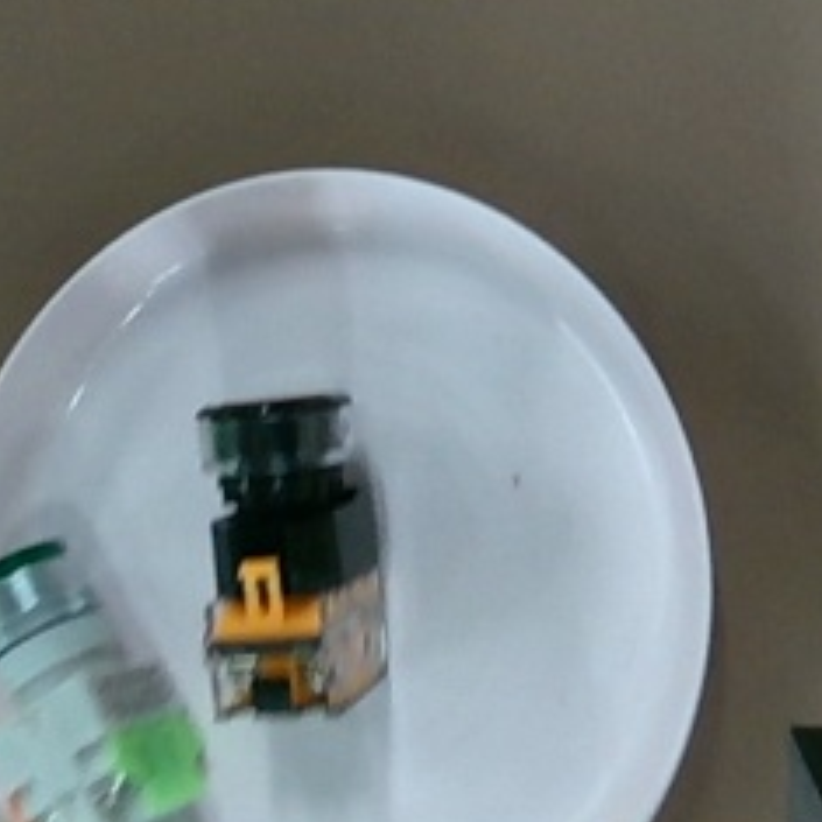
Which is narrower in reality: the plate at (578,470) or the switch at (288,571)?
the switch
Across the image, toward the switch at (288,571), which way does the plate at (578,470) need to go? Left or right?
left
